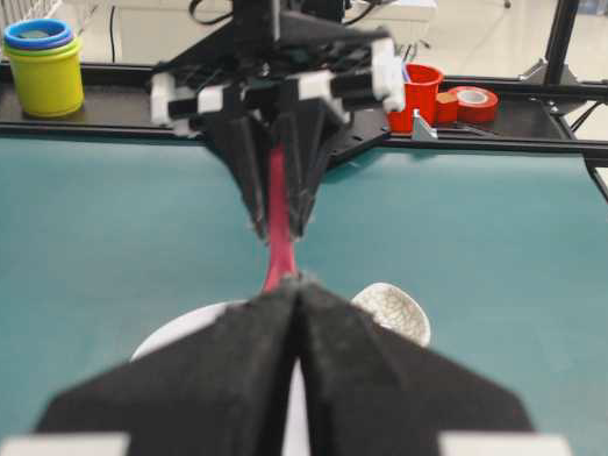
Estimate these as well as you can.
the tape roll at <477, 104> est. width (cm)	4
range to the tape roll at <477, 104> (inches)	33
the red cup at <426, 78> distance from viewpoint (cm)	85
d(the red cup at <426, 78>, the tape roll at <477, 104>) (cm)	7
